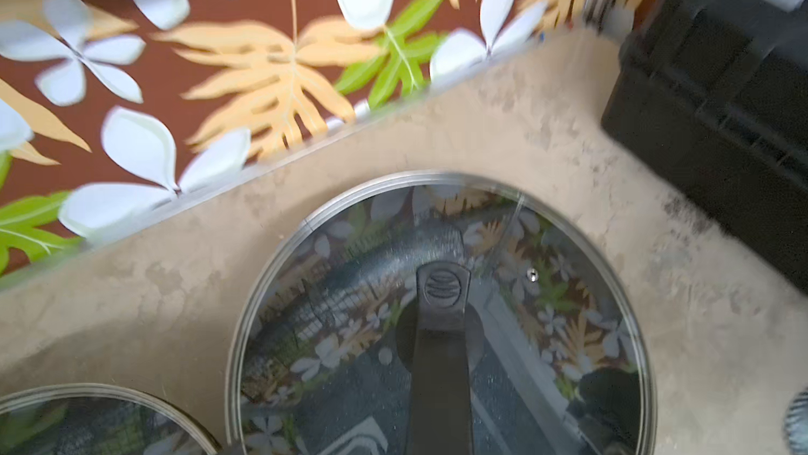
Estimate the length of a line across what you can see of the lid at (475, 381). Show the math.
True size ≈ 30.0 cm
Edges: (230, 381), (649, 381)
Size in the image = 649 - 230 = 419 px
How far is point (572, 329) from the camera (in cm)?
30.0
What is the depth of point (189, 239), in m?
0.419
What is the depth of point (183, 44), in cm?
36.2
